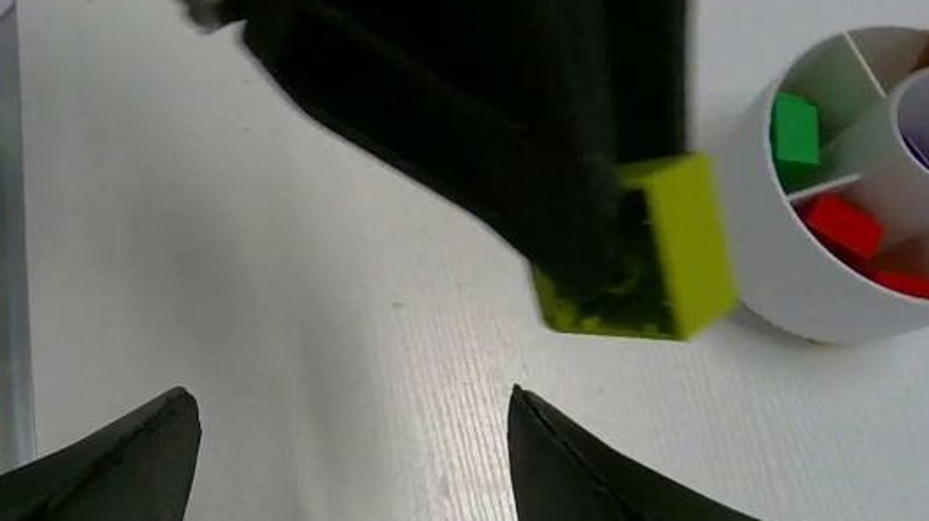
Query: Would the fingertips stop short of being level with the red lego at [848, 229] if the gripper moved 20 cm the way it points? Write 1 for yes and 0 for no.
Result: 0
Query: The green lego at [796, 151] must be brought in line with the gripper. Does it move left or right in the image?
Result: Left.
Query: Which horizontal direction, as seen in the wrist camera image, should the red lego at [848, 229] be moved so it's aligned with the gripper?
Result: Left.
